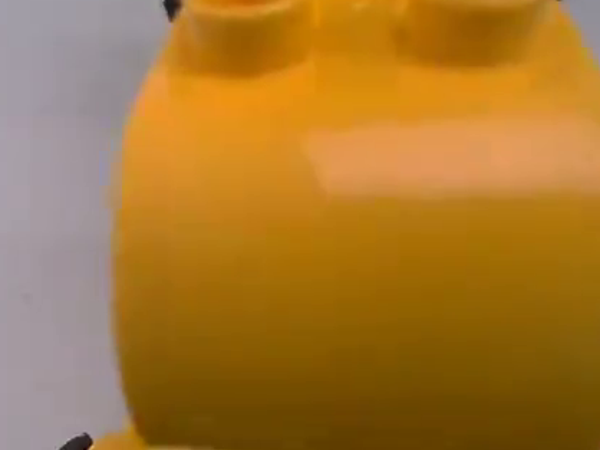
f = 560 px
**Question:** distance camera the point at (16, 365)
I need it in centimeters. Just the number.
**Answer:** 11.3

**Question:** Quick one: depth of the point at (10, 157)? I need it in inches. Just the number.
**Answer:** 6.1

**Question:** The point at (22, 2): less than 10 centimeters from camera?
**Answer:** no

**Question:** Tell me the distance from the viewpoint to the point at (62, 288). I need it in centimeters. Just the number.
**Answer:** 12.7

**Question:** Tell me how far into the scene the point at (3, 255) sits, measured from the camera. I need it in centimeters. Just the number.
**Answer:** 13.2

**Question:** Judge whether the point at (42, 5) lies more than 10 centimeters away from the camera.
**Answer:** yes

